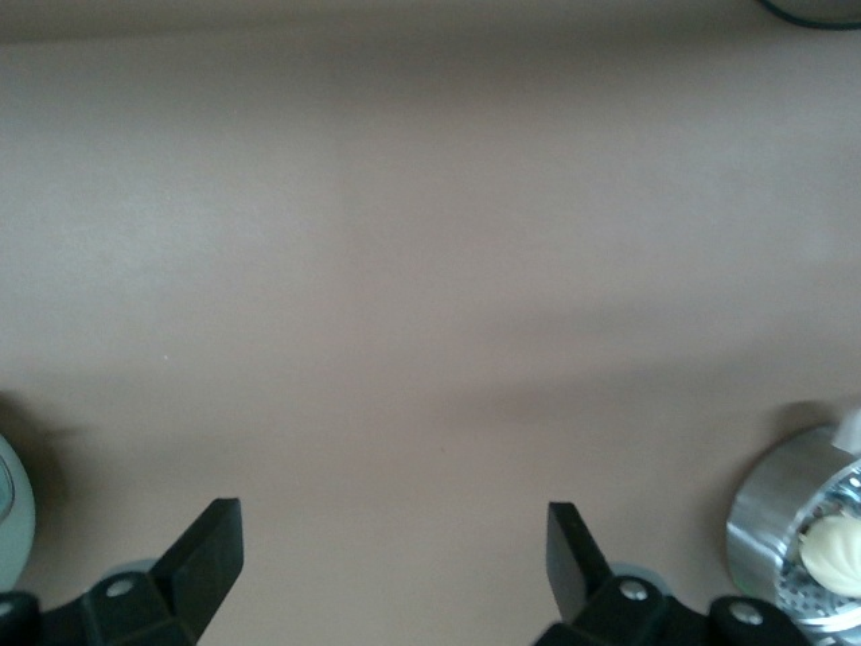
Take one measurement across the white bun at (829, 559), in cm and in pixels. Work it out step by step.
True span ~ 7.4 cm
Opposite edges: (829, 516), (829, 590)
Span in the image = 590 - 516 = 74 px
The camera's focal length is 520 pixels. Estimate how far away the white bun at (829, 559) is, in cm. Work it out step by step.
Distance from the camera = focal length * true span / span in the image = 520 * 7.4 / 74 = 52.0 cm
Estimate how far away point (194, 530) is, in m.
0.129
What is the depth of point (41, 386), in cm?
48.4
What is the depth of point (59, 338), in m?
0.480
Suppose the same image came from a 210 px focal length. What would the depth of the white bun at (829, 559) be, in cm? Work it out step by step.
Distance from the camera = focal length * true span / span in the image = 210 * 7.4 / 74 = 21.0 cm
